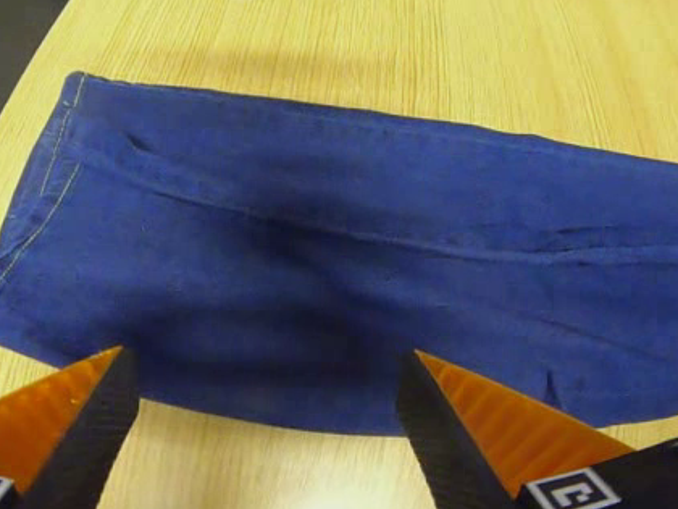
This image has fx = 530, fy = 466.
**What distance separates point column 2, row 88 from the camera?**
Maybe 0.535 metres.

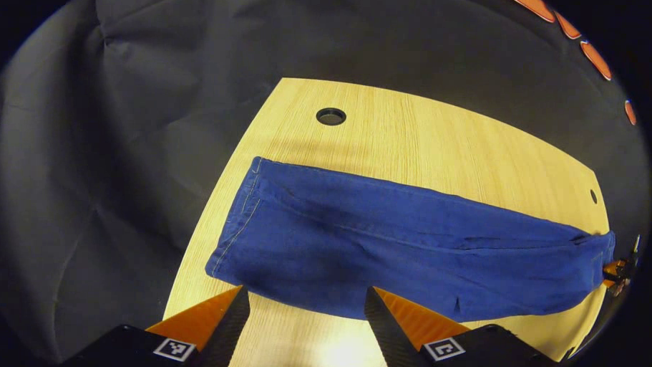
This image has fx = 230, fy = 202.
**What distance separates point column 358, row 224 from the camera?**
Maybe 0.284 metres.

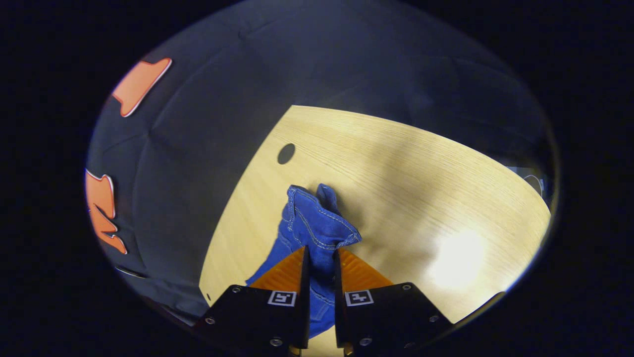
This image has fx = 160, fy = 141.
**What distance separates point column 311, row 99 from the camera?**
Maybe 0.466 metres.

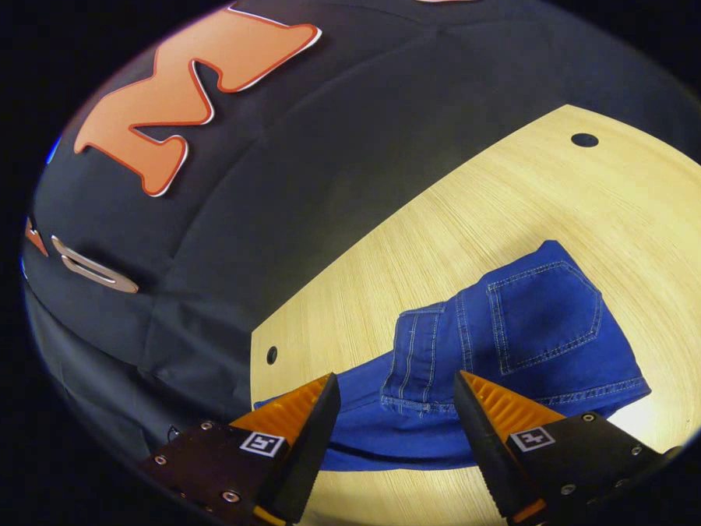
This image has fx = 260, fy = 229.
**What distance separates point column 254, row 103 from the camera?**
Maybe 0.246 metres.

